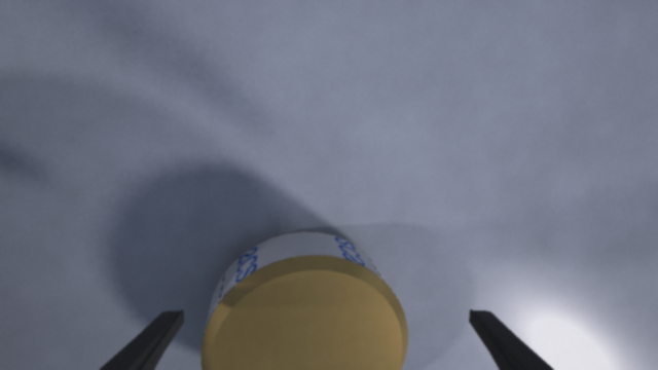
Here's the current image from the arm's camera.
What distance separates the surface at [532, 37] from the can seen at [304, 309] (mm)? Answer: 155 millimetres
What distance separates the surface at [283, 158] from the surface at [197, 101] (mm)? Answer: 42 millimetres
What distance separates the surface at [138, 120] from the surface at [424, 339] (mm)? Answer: 172 millimetres
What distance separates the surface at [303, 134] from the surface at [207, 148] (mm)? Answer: 41 millimetres
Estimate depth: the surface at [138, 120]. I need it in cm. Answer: 15.8 centimetres
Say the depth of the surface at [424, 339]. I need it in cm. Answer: 20.7 centimetres
